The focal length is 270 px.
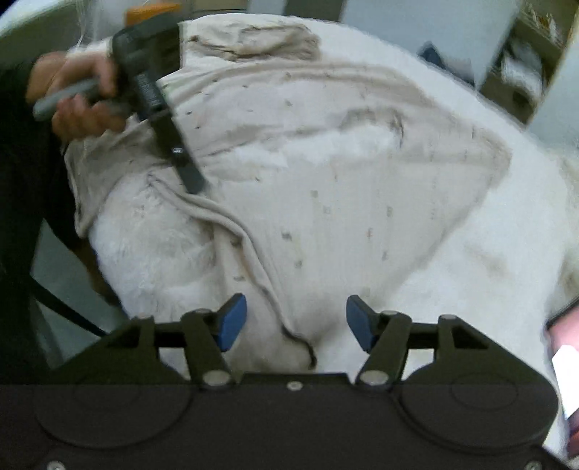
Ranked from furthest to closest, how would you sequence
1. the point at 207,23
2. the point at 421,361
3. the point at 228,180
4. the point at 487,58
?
the point at 487,58 → the point at 207,23 → the point at 228,180 → the point at 421,361

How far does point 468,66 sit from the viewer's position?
4.935ft

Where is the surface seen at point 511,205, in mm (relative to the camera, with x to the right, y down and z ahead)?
(432, -73, 408)

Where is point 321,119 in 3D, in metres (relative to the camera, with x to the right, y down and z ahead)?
(0.039, -0.184, 0.374)

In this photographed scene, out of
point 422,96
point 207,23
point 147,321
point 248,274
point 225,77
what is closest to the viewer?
point 147,321

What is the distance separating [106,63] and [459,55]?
2452 mm

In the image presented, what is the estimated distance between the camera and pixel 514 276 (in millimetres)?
292

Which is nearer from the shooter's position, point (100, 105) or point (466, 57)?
point (100, 105)

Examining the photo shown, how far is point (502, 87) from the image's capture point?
4.213 feet

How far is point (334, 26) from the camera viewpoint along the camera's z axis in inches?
42.68

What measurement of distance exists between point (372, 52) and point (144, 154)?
100.6 cm

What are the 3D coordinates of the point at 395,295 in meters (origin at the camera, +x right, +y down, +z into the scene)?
(0.095, 0.052, 0.241)

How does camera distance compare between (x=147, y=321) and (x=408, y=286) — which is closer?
(x=147, y=321)

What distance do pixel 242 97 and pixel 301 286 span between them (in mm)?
298

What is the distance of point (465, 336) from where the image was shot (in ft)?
0.239

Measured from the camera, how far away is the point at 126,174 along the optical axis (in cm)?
25.0

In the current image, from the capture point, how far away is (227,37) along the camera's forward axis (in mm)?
470

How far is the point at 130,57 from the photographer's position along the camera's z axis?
168mm

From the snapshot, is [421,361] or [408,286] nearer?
[421,361]

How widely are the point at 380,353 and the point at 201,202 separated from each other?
209mm

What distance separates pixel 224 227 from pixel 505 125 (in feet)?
3.998

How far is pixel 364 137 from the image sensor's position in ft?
1.214

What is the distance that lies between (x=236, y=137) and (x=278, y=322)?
228 millimetres
